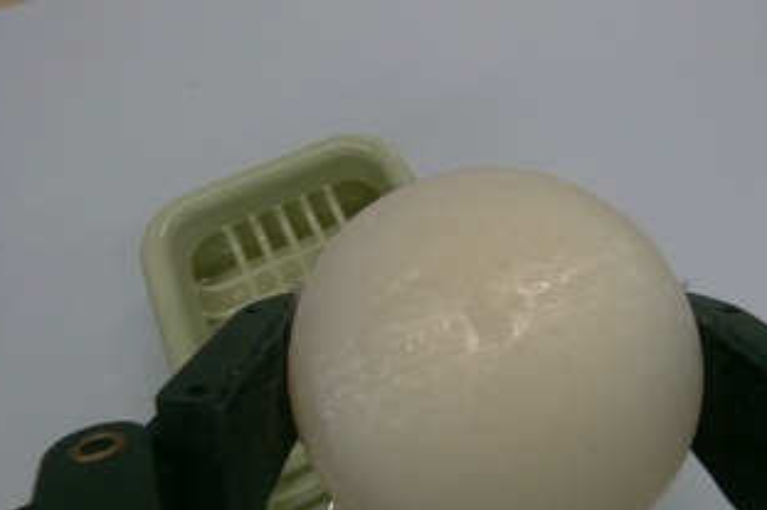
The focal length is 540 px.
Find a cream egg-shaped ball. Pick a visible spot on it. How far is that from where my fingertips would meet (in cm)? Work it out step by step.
Where the fingertips would meet: pixel (475, 331), depth ≈ 11.4 cm
Cream egg-shaped ball: pixel (496, 363), depth ≈ 7.2 cm
Forward = object depth - fingertip depth = 7.2 - 11.4 = -4.2 cm
Right of the fingertips ≈ -0.1 cm
Down from the fingertips ≈ 0.2 cm
Straight-line distance = √(forward² + right² + down²) = √((-4.2)² + (-0.1)² + 0.2²) = 4.2 cm
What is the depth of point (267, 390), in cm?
7.9
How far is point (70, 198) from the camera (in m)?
0.205
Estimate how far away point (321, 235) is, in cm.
17.8
